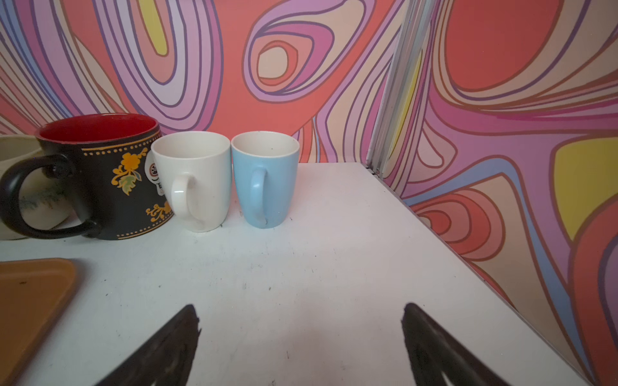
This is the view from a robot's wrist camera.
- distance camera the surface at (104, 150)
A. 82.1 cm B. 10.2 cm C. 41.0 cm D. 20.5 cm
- D.
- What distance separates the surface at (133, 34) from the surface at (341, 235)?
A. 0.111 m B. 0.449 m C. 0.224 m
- B.
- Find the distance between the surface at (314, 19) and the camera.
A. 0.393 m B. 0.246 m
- A.
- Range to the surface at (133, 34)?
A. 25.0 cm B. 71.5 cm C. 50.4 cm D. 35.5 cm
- D.
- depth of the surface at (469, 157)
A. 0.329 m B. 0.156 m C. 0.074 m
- A.
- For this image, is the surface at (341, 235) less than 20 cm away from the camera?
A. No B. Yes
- A.
